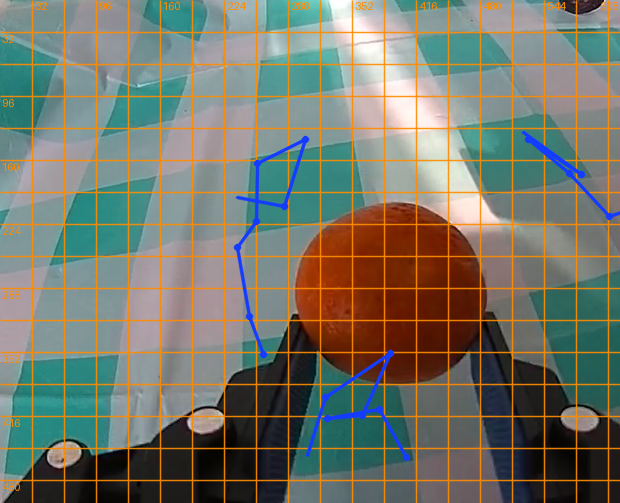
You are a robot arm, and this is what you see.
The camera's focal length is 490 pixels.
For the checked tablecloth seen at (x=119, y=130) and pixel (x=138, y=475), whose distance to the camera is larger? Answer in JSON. {"estimate": "checked tablecloth seen at (x=119, y=130)"}
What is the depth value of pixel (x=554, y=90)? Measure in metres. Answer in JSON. {"estimate_m": 0.262}
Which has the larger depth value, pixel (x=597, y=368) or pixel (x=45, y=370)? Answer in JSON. {"estimate": "pixel (x=45, y=370)"}
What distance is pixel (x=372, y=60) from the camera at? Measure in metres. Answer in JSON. {"estimate_m": 0.314}
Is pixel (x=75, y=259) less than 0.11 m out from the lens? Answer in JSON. {"estimate": false}
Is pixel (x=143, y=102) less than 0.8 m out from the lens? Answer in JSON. {"estimate": true}
